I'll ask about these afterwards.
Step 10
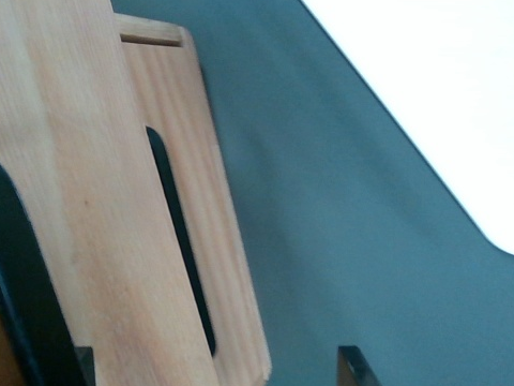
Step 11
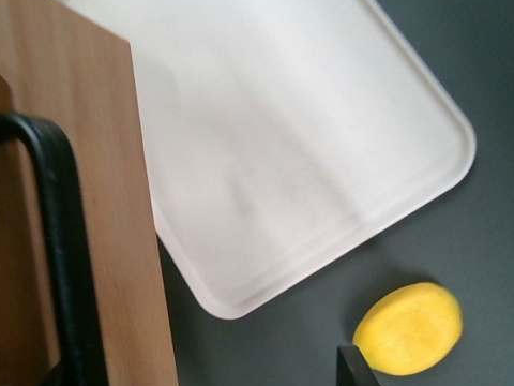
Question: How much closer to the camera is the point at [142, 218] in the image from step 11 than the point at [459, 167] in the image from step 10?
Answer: 9 cm

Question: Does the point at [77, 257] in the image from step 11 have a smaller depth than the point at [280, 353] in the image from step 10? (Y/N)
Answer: Y

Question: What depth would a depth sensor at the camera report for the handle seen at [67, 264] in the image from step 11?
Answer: 12 cm

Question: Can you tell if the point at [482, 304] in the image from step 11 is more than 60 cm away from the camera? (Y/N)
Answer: N

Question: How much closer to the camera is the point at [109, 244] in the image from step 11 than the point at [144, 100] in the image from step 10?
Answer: 11 cm

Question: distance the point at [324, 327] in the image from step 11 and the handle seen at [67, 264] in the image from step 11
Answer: 28 cm

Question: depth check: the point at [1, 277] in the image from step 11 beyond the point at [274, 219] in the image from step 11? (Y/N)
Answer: N

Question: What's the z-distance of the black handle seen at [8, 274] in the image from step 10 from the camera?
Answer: 9 cm

